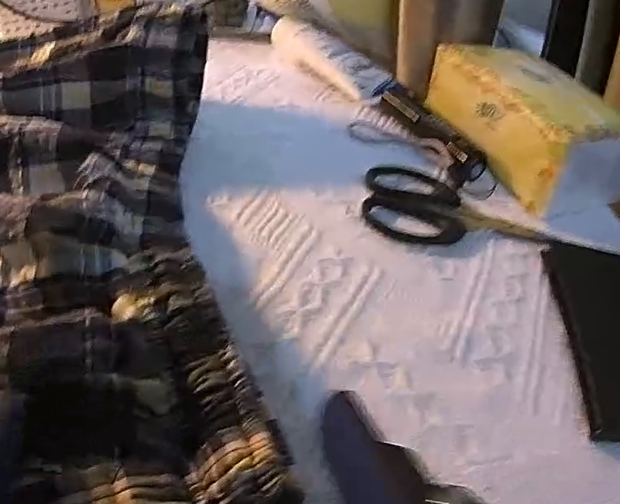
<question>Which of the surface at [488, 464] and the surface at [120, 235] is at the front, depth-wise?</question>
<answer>the surface at [488, 464]</answer>
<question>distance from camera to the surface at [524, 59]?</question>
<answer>29.0 cm</answer>
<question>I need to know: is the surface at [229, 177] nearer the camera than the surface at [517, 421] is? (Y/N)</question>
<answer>N</answer>
